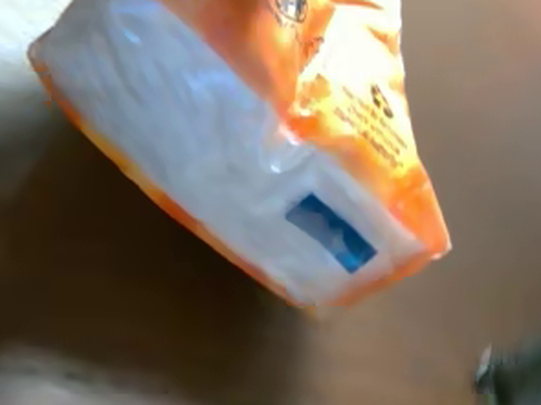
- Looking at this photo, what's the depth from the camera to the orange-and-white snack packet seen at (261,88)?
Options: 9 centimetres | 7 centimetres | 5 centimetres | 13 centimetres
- 7 centimetres
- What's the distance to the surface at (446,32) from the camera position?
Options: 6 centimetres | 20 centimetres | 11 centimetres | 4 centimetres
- 20 centimetres
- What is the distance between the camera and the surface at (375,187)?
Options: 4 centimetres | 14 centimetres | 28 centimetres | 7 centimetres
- 7 centimetres
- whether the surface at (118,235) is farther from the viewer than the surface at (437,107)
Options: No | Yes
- No
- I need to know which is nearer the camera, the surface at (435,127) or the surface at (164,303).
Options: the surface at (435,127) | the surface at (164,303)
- the surface at (164,303)
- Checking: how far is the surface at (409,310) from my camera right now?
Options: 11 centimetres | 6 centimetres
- 11 centimetres
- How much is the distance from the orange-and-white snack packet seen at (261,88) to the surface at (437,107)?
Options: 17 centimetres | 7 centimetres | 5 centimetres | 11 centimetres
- 11 centimetres
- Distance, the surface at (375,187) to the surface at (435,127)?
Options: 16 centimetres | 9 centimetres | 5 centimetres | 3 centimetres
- 9 centimetres
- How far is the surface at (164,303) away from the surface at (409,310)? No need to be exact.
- 5 centimetres.
